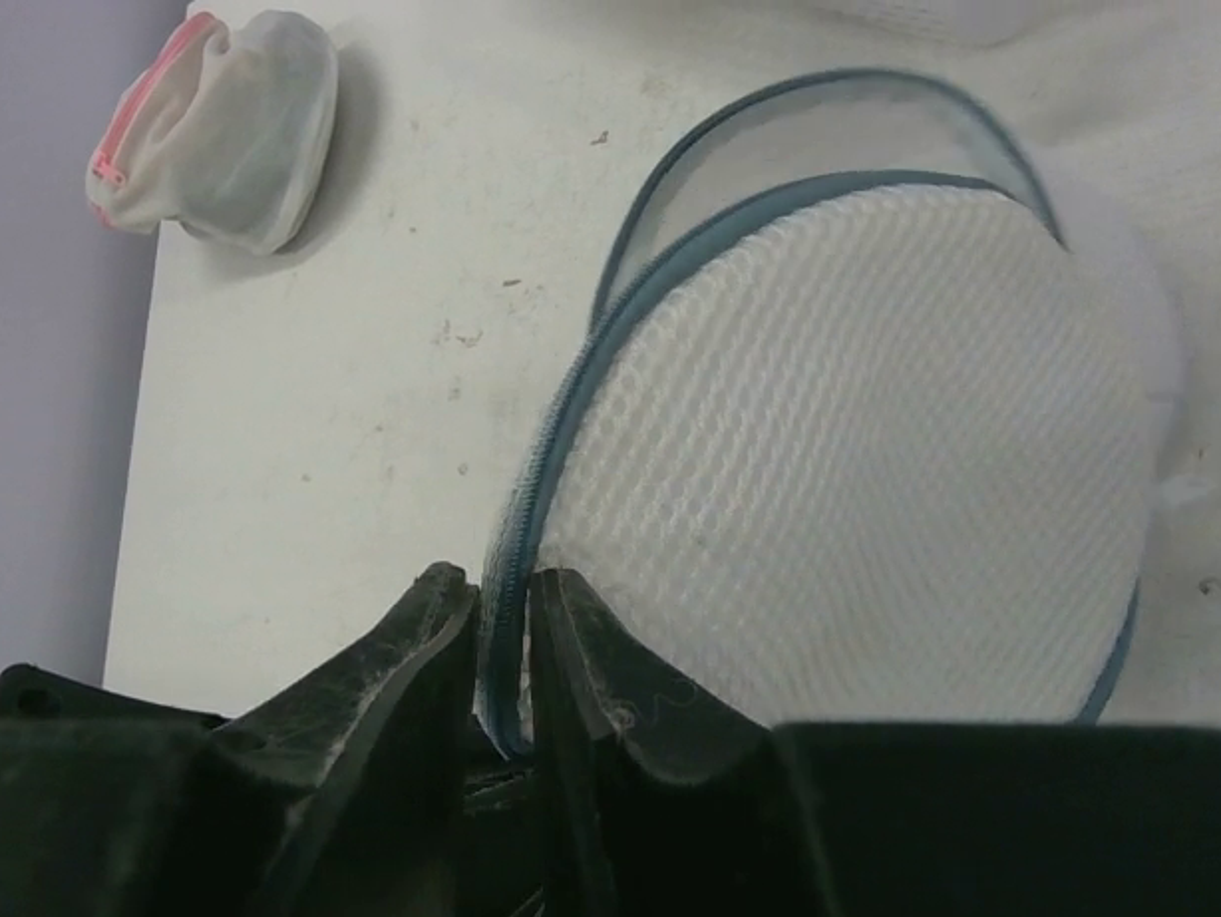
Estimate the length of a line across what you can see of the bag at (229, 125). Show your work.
True size ≈ 13.0 cm
Edge pixels: (119, 105), (327, 143)
Apparent size = sqrt((327 - 119)^2 + (143 - 105)^2) = 211 px
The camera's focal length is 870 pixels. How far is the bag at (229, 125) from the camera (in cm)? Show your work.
Distance = focal length * true size / apparent size = 870 * 13.0 / 211 = 53.6 cm
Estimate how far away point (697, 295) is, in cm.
14.8
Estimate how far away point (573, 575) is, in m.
0.134
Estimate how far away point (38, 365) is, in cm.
70.2
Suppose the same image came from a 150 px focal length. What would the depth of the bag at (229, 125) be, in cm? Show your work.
Distance = focal length * true size / apparent size = 150 * 13.0 / 211 = 9.2 cm
